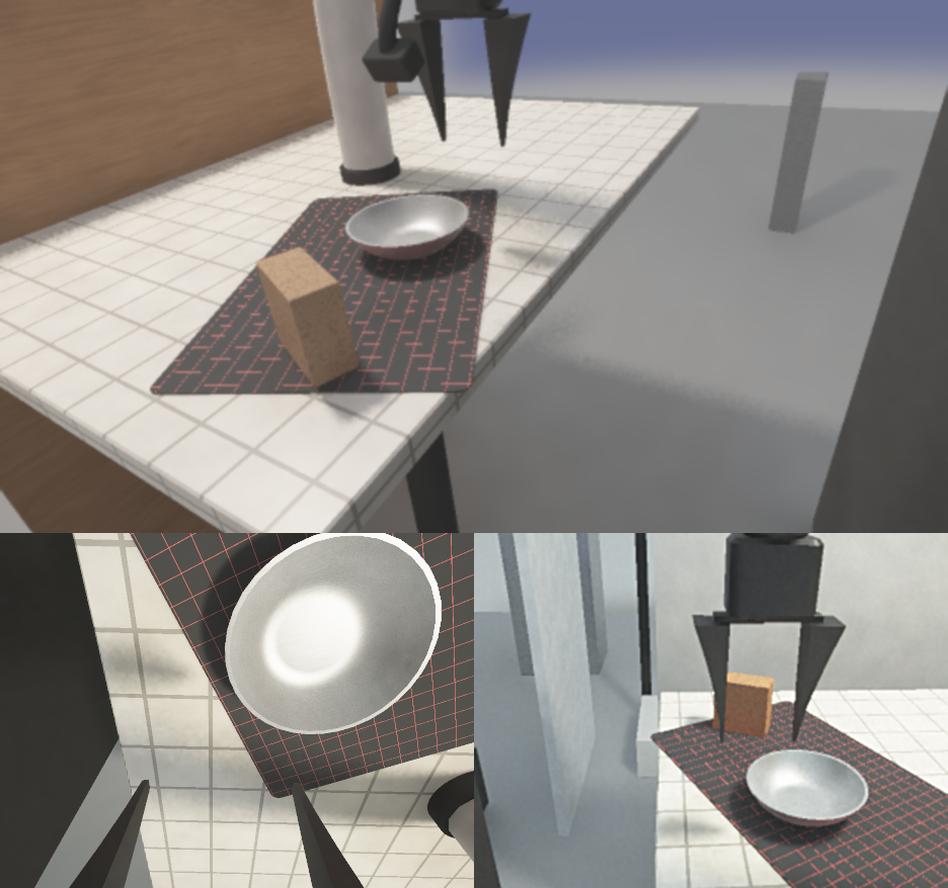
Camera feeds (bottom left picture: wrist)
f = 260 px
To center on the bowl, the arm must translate right.
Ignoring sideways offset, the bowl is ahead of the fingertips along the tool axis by 10.4 centimetres.
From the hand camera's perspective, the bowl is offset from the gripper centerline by 4.4 centimetres up.
